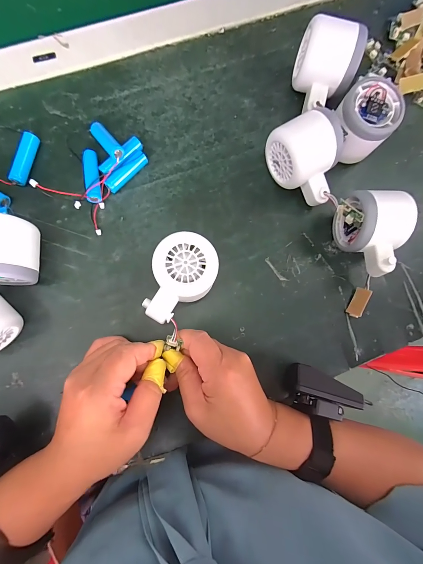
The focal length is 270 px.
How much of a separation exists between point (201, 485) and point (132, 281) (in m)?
0.212

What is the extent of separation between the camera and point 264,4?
34.1cm

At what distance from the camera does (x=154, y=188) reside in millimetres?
300

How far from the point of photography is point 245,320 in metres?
0.285

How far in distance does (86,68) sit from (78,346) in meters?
0.296

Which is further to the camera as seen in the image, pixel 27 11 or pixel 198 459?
pixel 27 11

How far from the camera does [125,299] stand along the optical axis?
27.7 centimetres

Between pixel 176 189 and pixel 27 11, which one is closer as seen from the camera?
pixel 176 189

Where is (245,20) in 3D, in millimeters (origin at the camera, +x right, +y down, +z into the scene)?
(38, -290, 338)

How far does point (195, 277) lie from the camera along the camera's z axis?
23.7cm

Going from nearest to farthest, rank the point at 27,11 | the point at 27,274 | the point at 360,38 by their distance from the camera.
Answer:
the point at 27,274
the point at 360,38
the point at 27,11

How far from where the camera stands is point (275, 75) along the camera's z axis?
33.2 cm

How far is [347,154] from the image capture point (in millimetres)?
320

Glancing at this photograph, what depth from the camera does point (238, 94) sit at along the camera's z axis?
1.075ft

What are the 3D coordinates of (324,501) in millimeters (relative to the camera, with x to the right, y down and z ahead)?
(90, 176, 194)

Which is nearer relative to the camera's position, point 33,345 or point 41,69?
point 33,345

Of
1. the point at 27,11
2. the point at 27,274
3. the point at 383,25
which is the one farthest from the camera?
the point at 27,11

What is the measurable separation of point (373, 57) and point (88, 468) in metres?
0.513

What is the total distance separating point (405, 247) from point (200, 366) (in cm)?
27.3

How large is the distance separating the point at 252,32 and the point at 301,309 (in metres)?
0.320

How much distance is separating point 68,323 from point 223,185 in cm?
21.9

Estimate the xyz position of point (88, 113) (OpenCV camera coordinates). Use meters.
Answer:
(-0.131, -0.175, 0.306)

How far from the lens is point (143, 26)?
32.3 centimetres
